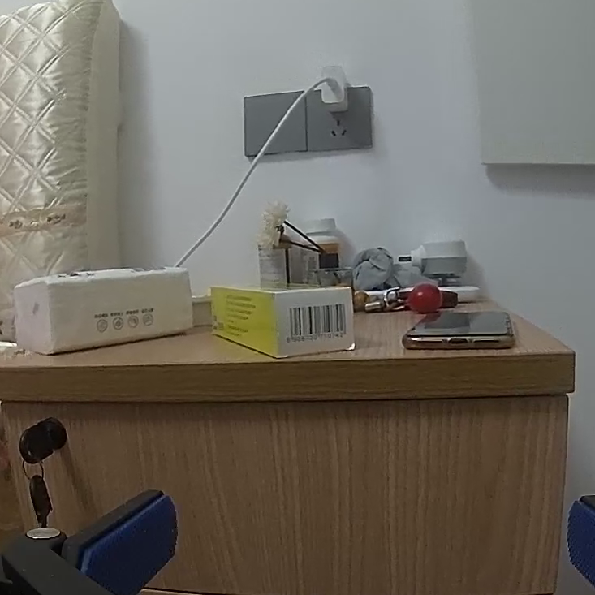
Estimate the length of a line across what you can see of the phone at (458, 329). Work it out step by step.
True size ≈ 7.0 cm
Opposite edges: (408, 330), (513, 329)
Size in the image = √((513 − 408)² + (330 − 329)²) = 105 px
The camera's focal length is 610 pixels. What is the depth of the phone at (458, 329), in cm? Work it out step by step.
Depth = focal length × true size / size in the image = 610 × 7.0 / 105 = 40.7 cm
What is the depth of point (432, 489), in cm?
37.2
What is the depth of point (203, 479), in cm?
38.3
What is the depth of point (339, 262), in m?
0.79
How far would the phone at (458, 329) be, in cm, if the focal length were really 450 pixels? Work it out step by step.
Depth = focal length × true size / size in the image = 450 × 7.0 / 105 = 30.0 cm
